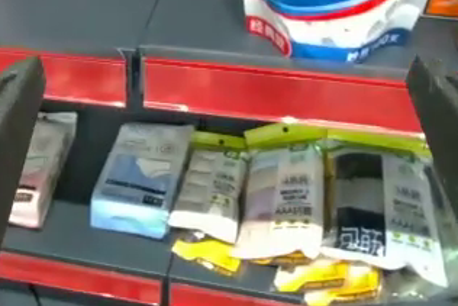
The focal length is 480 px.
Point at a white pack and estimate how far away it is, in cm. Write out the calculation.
Location: (54, 129)
Edges: (23, 225), (60, 113)
Size in the image = sqrt((60 - 23)^2 + (225 - 113)^2) = 118 px
True size ≈ 19.5 cm
Depth = focal length * true size / size in the image = 480 * 19.5 / 118 = 79.3 cm
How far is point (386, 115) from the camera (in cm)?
33.5
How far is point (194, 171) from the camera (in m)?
0.72
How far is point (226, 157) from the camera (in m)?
0.74
